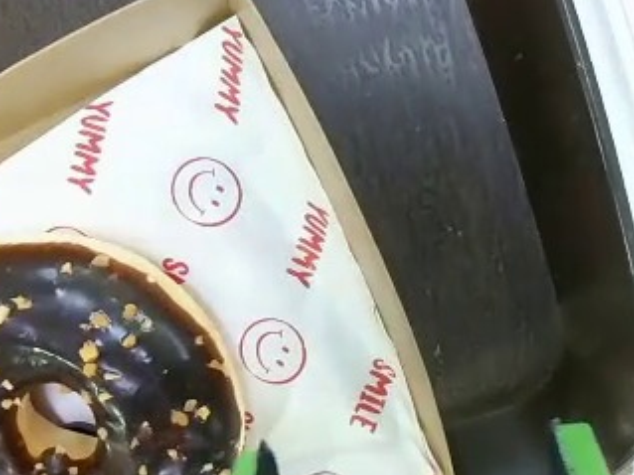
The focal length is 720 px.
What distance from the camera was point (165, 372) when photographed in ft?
0.51

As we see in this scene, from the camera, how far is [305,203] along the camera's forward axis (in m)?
0.16

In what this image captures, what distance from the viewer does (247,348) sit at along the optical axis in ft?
0.53

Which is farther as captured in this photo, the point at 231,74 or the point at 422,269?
the point at 422,269

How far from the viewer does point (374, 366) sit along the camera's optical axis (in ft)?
0.55

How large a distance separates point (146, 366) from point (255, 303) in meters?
0.03

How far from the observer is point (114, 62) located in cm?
15.6

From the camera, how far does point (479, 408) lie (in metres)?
0.22

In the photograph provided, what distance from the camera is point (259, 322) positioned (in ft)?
0.53

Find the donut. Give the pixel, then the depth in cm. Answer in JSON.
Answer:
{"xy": [74, 390], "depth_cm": 15.9}

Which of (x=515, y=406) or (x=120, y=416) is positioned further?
(x=515, y=406)

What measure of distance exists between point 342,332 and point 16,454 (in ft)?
0.29

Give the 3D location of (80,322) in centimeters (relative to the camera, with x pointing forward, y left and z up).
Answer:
(15.2, 5.2, -1.8)

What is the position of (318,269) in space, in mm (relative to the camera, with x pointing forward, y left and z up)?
(160, 0, -7)

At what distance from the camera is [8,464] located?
0.534ft

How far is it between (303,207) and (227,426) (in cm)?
5.2
